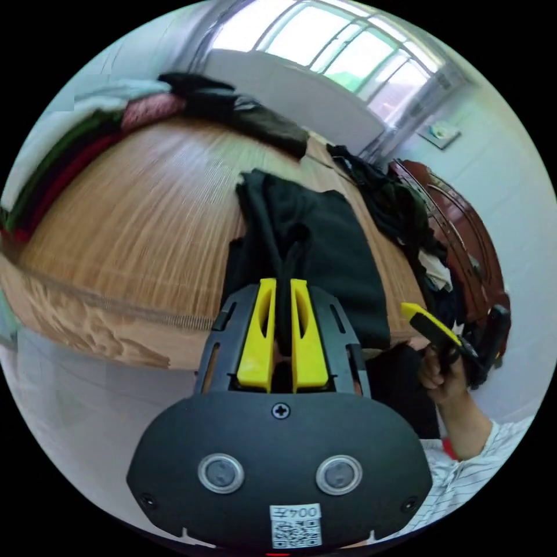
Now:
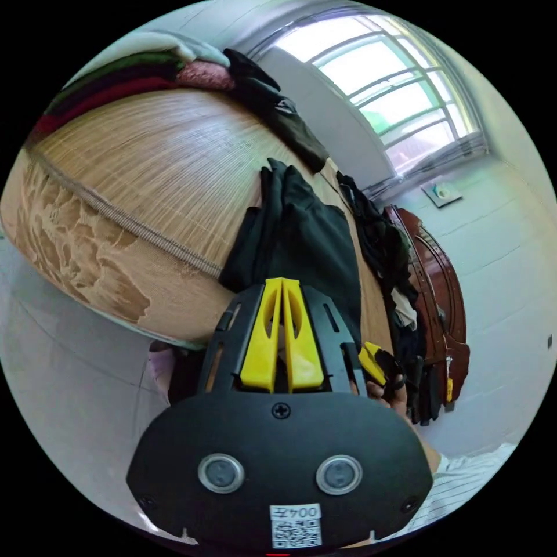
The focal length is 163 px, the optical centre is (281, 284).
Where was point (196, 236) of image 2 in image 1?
[182, 297]
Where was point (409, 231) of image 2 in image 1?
[420, 182]
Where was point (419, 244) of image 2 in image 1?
[434, 193]
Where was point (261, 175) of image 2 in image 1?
[237, 193]
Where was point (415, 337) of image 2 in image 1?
[453, 298]
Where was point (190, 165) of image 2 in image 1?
[159, 219]
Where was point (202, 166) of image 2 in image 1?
[171, 215]
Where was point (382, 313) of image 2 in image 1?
[412, 283]
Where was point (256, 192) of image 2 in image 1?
[234, 218]
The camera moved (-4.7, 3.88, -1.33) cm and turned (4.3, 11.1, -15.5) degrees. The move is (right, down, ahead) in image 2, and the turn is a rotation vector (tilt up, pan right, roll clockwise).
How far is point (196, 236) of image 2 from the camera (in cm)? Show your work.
Match in image 1: (182, 297)
Lens distortion: too large to triangulate
Depth ≈ 14.5 cm
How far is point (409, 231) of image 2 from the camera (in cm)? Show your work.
Match in image 1: (420, 182)
Lens distortion: too large to triangulate
Depth ≈ 148.7 cm
